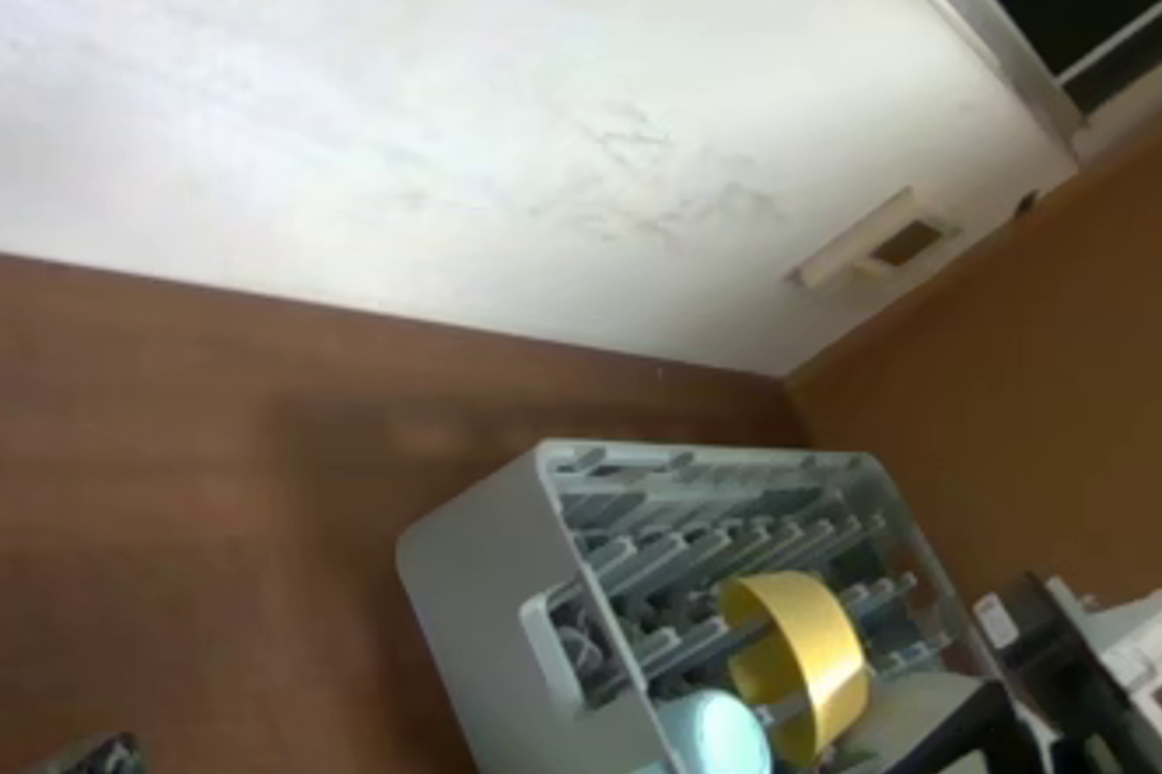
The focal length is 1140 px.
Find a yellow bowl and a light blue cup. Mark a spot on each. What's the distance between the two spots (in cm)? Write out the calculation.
Yellow bowl: at (810, 660), depth ≈ 65.6 cm
Light blue cup: at (708, 726), depth ≈ 54.4 cm
Difference in the image plane ≈ 5.8 cm
Depth difference = 65.6 - 54.4 = 11.2 cm
Total distance = √(difference in the image plane² + depth difference²) = √(5.8² + 11.2²) = 12.6 cm
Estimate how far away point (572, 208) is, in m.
0.705
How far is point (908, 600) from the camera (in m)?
0.905
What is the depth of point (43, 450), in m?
0.471
